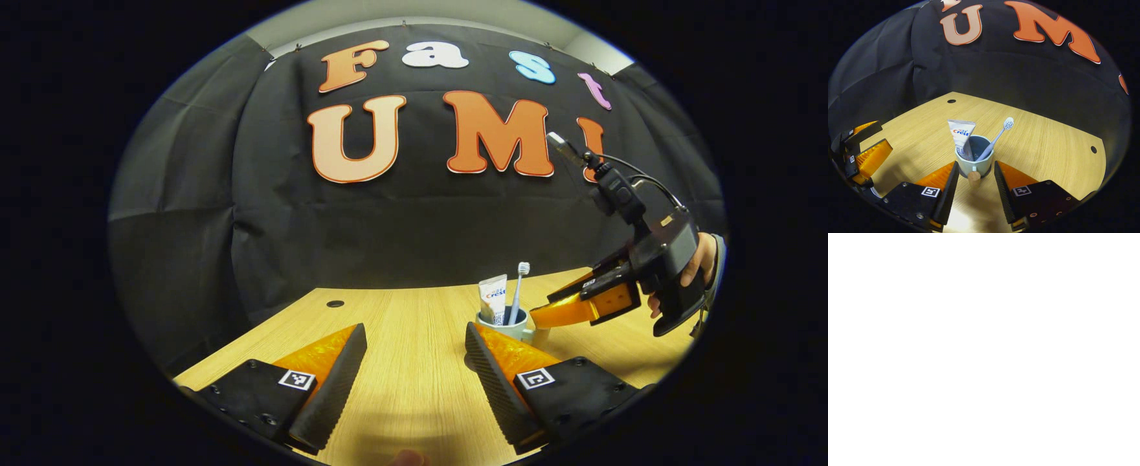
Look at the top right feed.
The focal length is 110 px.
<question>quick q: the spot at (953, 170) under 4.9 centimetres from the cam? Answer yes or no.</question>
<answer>No.</answer>
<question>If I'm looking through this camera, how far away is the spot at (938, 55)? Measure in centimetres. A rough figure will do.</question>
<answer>It's about 41 centimetres away.</answer>
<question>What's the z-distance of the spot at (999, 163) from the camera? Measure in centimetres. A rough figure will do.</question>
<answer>Around 13 centimetres.</answer>
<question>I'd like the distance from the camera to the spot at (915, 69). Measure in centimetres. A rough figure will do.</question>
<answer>The camera is 48 centimetres from the spot at (915, 69).</answer>
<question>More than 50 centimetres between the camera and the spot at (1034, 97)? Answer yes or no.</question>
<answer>No.</answer>
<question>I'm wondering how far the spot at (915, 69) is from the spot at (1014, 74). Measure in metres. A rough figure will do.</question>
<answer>Looks like 0.58 metres.</answer>
